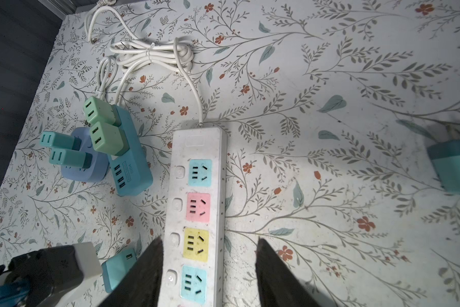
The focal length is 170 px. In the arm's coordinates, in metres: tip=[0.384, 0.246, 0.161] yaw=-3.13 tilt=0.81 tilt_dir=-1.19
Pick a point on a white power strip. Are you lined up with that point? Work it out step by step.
White power strip: at (192, 284)
Spot straight below the gripper: (247, 220)
Gap right in the picture ~ -0.067 m
Gap up in the picture ~ -0.067 m
Picture right, in the arm's axes = (cos(yaw), sin(yaw)) = (cos(-3.13), sin(-3.13)) = (-1.000, -0.012)
Picture up, in the arm's axes = (-sin(yaw), cos(yaw)) = (0.012, -1.000)
Move = gap right * picture right + gap up * picture up = -0.067 * (-1.000, -0.012) + (-0.067) * (0.012, -1.000) = (0.066, 0.068) m
New position = tip + move = (0.384, 0.246) + (0.066, 0.068) = (0.450, 0.314) m
Distance to move = sqrt(0.066**2 + 0.068**2) = 0.095 m
Lined up (within 0.02 m)? 0.095 >= 0.02, so no
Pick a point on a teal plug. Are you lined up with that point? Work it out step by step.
Teal plug: at (54, 140)
Spot straight below the gripper: (247, 220)
Gap right in the picture ~ -0.306 m
Gap up in the picture ~ 0.118 m
Picture right, in the arm's axes = (cos(yaw), sin(yaw)) = (cos(-3.13), sin(-3.13)) = (-1.000, -0.012)
Picture up, in the arm's axes = (-sin(yaw), cos(yaw)) = (0.012, -1.000)
Move = gap right * picture right + gap up * picture up = -0.306 * (-1.000, -0.012) + 0.118 * (0.012, -1.000) = (0.307, -0.114) m
New position = tip + move = (0.384, 0.246) + (0.307, -0.114) = (0.691, 0.132) m
Distance to move = sqrt(0.307**2 + (-0.114)**2) = 0.327 m
Lined up (within 0.02 m)? 0.327 >= 0.02, so no
